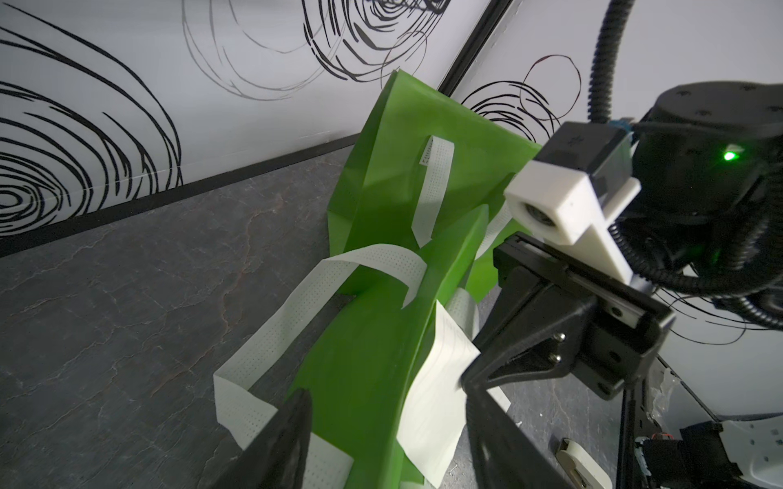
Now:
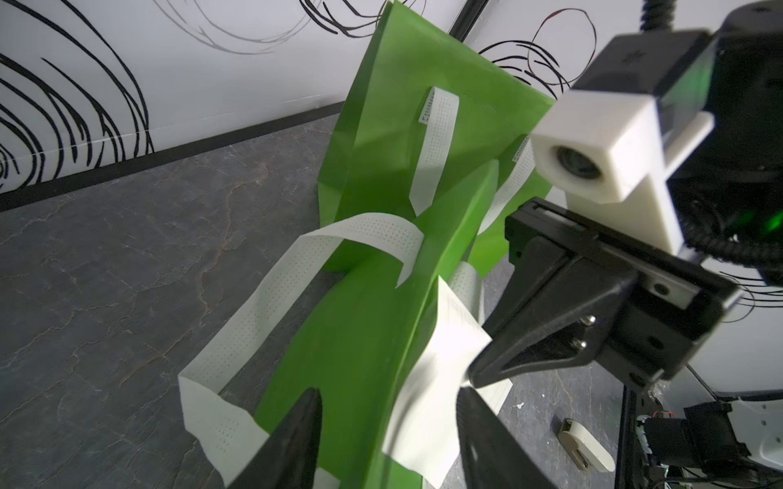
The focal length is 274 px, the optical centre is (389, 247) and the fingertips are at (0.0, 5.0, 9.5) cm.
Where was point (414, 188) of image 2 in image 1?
[415, 220]
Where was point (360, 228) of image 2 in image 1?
[374, 257]
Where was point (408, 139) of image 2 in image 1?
[410, 178]
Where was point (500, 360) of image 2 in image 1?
[487, 369]
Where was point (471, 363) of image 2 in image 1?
[462, 373]
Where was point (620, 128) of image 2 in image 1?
[564, 194]
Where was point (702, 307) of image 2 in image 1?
[647, 326]
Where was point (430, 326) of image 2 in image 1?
[429, 342]
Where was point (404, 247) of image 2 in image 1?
[410, 275]
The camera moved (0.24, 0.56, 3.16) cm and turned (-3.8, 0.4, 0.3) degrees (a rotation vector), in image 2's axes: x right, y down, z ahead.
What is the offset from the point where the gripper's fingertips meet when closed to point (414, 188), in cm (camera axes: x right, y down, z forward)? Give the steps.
Match in image 1: (415, 220)
Lens distortion: small, but non-square pixels can throw off triangulation
Estimated depth ≈ 27.7 cm
Right of the camera ≈ 2.5 cm
Down from the camera ≈ -5.5 cm
From the fingertips = (right, down, depth) − fingertips = (2.5, -5.5, 27.7) − (0.0, 5.0, 9.5) = (2.5, -10.5, 18.2) cm
Between the fingers? no
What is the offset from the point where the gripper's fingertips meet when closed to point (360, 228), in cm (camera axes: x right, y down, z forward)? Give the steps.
Match in image 1: (374, 257)
Lens distortion: small, but non-square pixels can throw off triangulation
Estimated depth ≈ 16.5 cm
Right of the camera ≈ -1.7 cm
Down from the camera ≈ -1.0 cm
From the fingertips = (right, down, depth) − fingertips = (-1.7, -1.0, 16.5) − (0.0, 5.0, 9.5) = (-1.7, -6.0, 7.0) cm
Between the fingers? no
